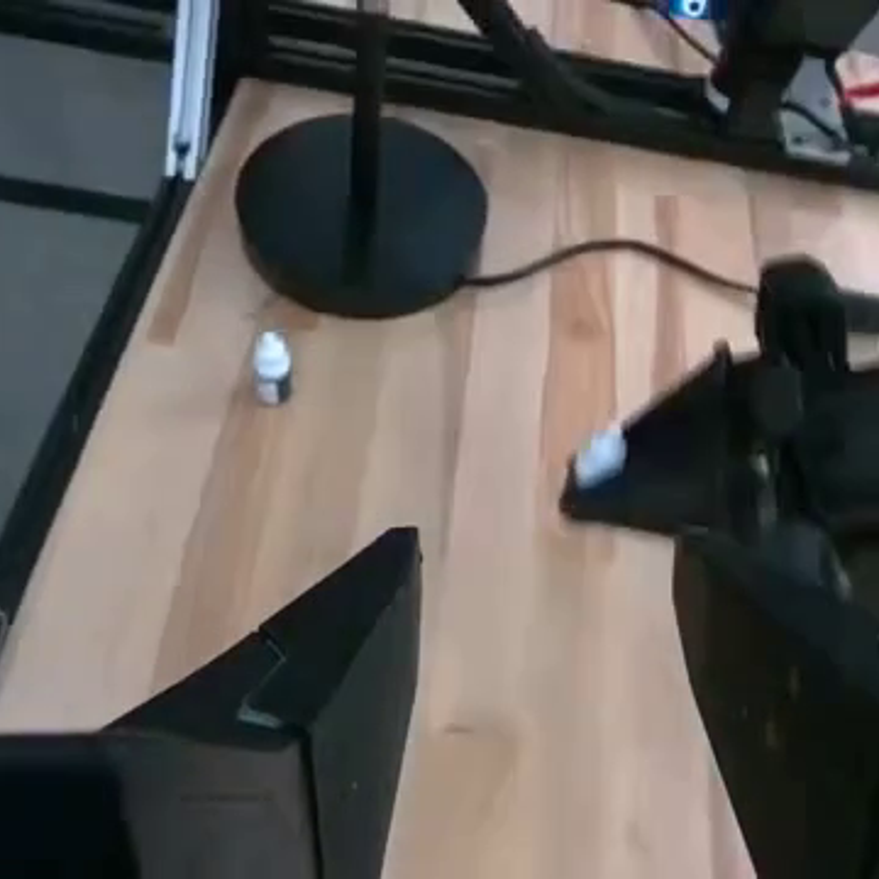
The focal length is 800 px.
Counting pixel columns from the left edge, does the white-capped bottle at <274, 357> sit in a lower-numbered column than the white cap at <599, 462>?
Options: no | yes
yes
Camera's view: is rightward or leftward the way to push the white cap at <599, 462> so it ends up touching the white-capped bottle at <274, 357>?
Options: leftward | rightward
leftward
